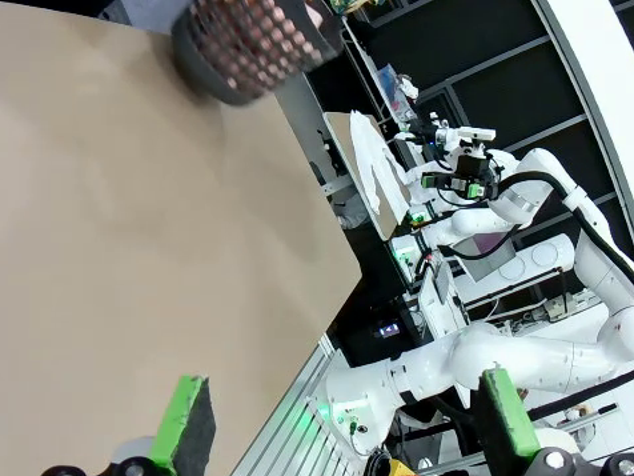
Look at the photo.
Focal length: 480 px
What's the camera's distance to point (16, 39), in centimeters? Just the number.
43.6
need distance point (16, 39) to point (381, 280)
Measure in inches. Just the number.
73.3
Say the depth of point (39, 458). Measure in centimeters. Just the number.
30.1
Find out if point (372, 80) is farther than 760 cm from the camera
no
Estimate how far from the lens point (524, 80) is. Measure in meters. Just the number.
3.782
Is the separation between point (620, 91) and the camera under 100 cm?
no
